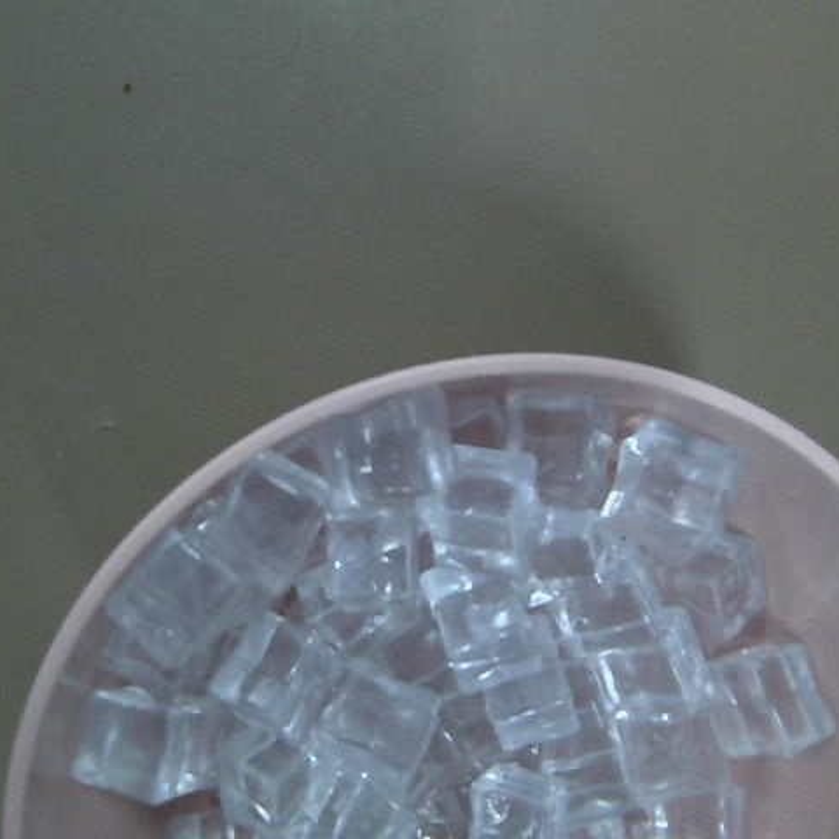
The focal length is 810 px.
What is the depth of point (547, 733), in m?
0.196
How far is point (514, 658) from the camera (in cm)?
18.9
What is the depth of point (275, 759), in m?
0.194
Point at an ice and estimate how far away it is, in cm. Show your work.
Pixel: (771, 708)
Endpoints: (750, 649), (785, 755)
Span in the image = sqrt((785 - 750)^2 + (755 - 649)^2) = 112 px
Actual span: about 2.7 cm
Depth = focal length * actual span / span in the image = 810 * 2.7 / 112 = 19.5 cm
